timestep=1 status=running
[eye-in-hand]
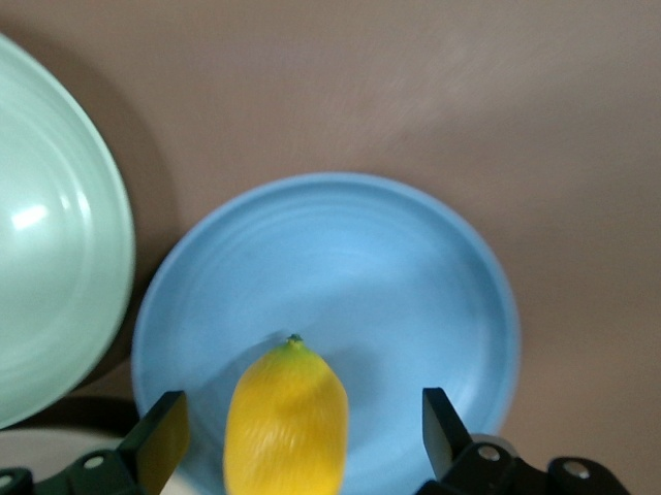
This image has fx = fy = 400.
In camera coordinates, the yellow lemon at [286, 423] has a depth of 0.177m.
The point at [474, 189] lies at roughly 0.221m from the camera.
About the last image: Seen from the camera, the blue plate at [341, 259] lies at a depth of 0.212m.
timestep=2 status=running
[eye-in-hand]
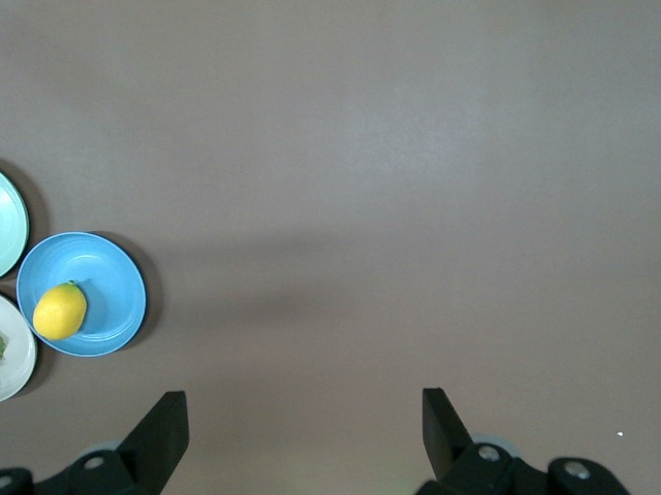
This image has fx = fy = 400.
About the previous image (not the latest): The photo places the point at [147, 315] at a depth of 0.194m.
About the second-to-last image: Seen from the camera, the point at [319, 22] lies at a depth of 0.199m.
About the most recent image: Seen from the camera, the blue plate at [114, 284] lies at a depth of 0.624m.
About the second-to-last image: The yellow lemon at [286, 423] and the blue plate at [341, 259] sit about 0.084m from each other.
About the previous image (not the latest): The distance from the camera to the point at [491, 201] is 0.223m.
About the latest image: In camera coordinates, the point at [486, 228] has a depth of 0.609m.
